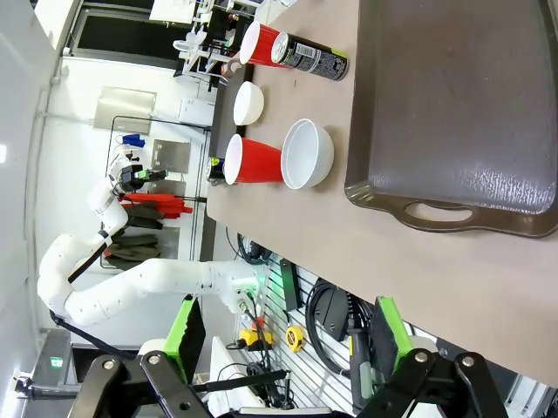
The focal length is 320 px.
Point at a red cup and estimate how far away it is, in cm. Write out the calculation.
Pixel: (253, 161)
Edges: (251, 139), (253, 182)
Size in the image = √((253 − 251)² + (182 − 139)²) = 43 px
Physical size ≈ 8.0 cm
Distance from the camera = focal length × physical size ÷ size in the image = 320 × 8.0 ÷ 43 = 59.5 cm
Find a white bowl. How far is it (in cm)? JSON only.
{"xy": [248, 104], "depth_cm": 70.9}
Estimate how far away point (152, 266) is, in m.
0.89
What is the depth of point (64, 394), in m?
0.48
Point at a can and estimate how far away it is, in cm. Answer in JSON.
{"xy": [293, 51], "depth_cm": 41.5}
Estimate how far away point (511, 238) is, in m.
0.23
